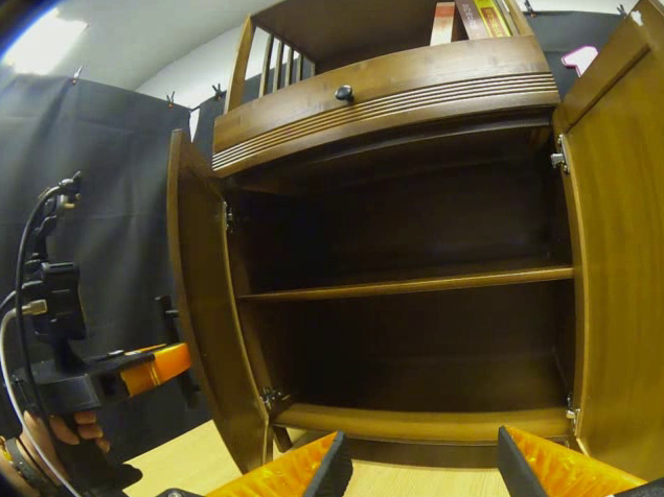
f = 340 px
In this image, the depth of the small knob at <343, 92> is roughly 45.5 centimeters.
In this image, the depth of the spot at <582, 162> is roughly 27.5 centimeters.
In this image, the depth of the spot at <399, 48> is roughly 85.5 centimeters.
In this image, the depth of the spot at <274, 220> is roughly 75.1 centimeters.
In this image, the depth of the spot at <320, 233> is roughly 95.1 centimeters.
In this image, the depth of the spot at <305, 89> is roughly 51.9 centimeters.
